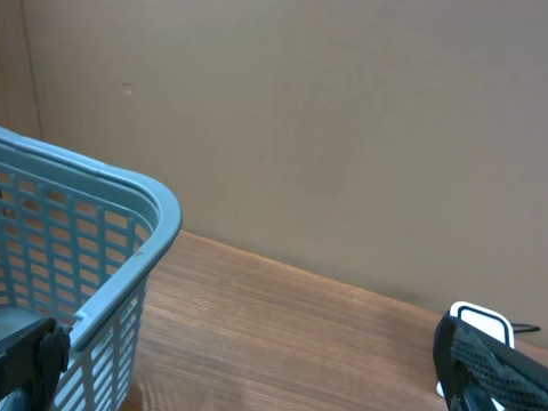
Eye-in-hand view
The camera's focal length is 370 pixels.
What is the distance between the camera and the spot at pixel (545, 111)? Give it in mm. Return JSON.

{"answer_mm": 491}

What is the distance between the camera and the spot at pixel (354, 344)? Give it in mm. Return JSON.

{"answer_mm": 583}

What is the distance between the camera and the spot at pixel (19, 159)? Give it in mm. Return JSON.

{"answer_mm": 355}

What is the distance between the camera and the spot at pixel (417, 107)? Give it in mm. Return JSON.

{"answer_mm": 525}

